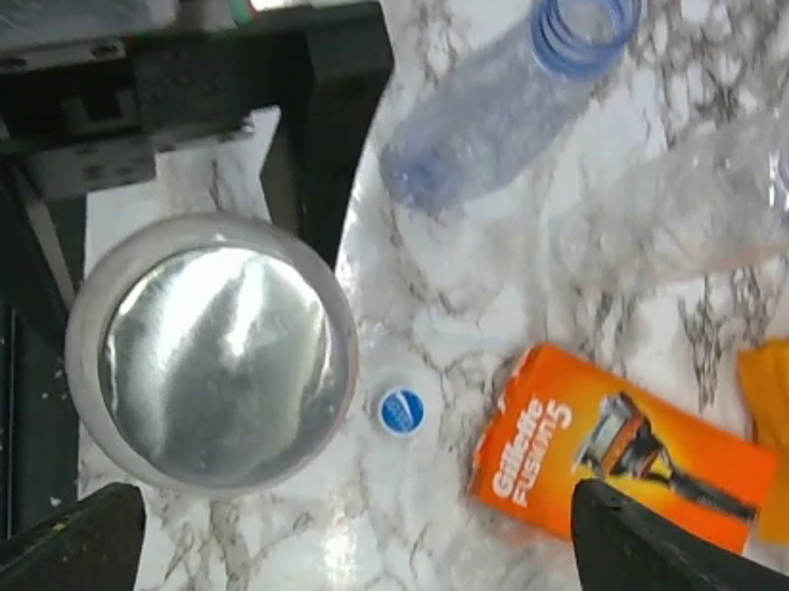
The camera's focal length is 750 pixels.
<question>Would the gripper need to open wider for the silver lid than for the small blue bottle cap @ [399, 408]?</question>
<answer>Yes</answer>
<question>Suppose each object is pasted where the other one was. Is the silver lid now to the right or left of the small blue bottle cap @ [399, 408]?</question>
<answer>Right</answer>
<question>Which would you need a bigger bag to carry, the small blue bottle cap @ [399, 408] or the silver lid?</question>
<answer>The silver lid</answer>
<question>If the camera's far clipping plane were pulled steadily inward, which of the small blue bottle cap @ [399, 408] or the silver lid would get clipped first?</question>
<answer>The small blue bottle cap</answer>
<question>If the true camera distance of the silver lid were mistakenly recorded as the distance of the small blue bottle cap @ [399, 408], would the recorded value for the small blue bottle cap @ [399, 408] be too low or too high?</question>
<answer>Too low</answer>
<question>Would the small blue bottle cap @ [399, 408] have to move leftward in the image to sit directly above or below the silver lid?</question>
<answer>Yes</answer>
